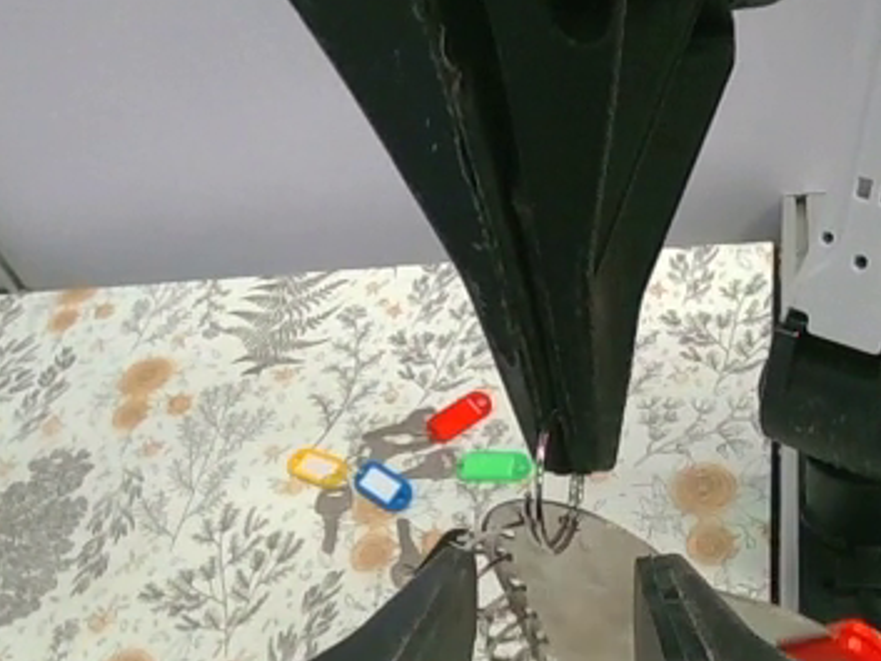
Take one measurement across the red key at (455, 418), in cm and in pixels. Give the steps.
Real size: about 4.5 cm
Edges: (431, 434), (488, 398)
Size in the image = sqrt((488 - 431)^2 + (434 - 398)^2) = 67 px
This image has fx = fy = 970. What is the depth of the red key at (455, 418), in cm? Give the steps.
Depth = focal length * real size / size in the image = 970 * 4.5 / 67 = 65.1 cm
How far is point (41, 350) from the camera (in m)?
0.807
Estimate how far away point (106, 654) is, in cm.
57.5
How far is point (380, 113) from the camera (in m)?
0.121
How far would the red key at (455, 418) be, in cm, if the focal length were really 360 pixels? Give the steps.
Depth = focal length * real size / size in the image = 360 * 4.5 / 67 = 24.2 cm
